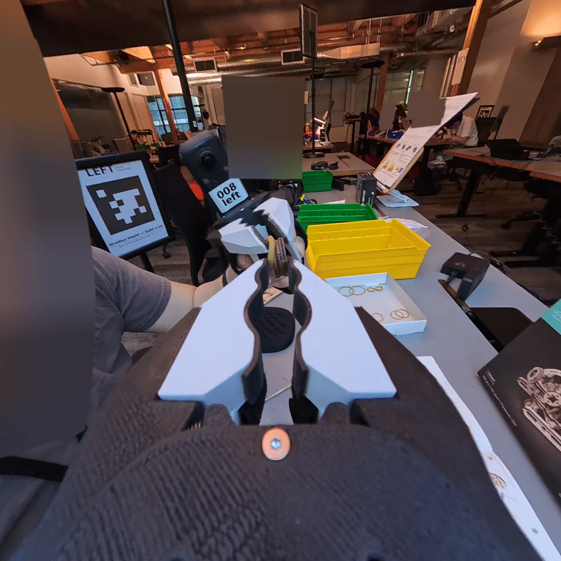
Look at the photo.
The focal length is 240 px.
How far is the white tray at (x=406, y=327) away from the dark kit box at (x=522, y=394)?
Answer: 0.184 m
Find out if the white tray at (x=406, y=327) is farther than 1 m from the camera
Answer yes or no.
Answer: No
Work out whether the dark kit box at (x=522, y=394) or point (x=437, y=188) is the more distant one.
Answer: Point (x=437, y=188)
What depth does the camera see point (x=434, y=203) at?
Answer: 3.384 m
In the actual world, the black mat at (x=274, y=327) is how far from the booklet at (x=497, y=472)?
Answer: 0.379 m
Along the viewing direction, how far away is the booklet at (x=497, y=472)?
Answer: 0.289 m
